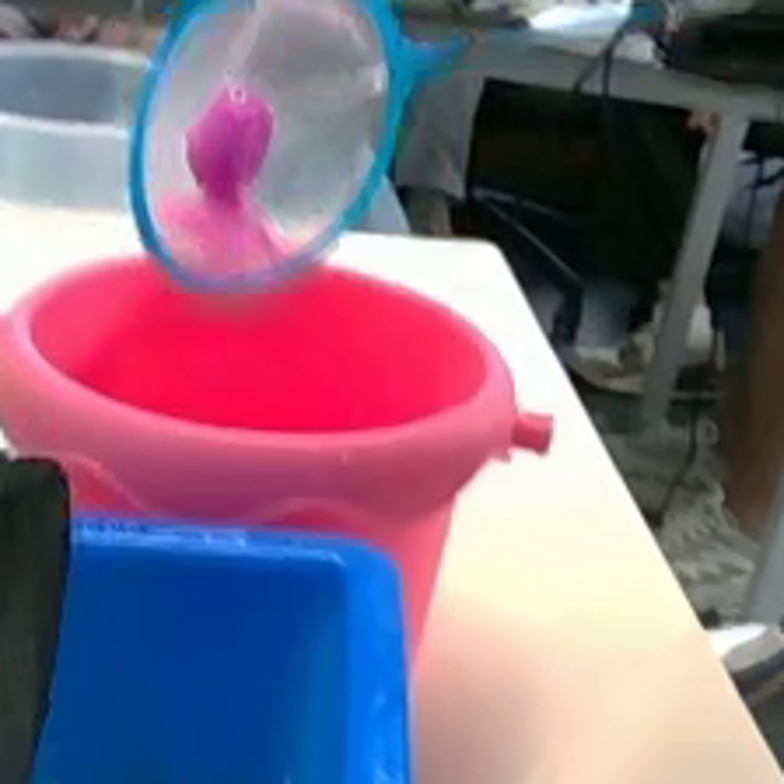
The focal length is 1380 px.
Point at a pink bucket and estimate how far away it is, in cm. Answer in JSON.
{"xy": [337, 400], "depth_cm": 36.4}
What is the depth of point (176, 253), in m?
0.330
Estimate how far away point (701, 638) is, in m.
0.410
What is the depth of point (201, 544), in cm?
25.9
